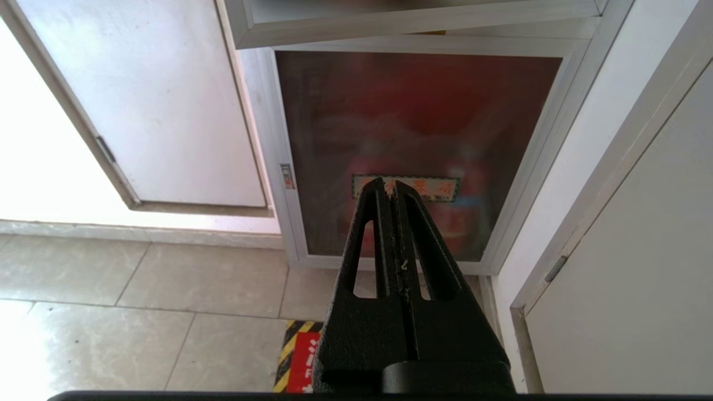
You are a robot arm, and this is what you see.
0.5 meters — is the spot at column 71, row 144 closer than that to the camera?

No

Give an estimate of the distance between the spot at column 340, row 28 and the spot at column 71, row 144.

Around 1.094 meters

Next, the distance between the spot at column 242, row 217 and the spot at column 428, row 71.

Around 0.913 meters

